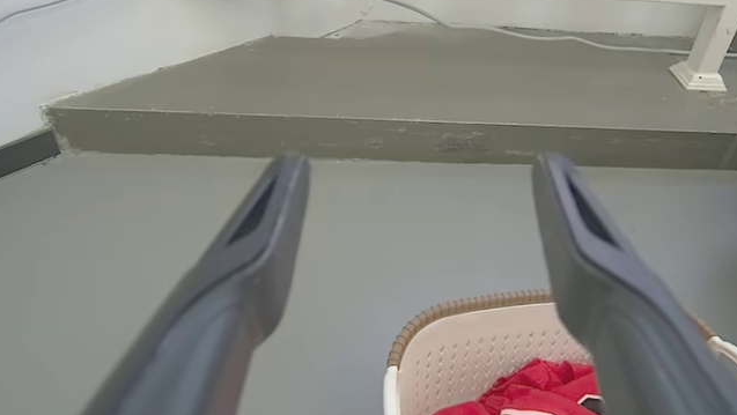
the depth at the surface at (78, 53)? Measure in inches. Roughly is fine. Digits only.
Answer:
30
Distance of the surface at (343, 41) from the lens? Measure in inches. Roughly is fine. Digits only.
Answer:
38
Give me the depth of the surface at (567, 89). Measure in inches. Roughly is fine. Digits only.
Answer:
34
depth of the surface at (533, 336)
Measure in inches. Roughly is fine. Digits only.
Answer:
21
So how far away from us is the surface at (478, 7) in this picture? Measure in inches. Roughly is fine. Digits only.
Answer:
40
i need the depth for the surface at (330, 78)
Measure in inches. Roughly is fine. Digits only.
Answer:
34
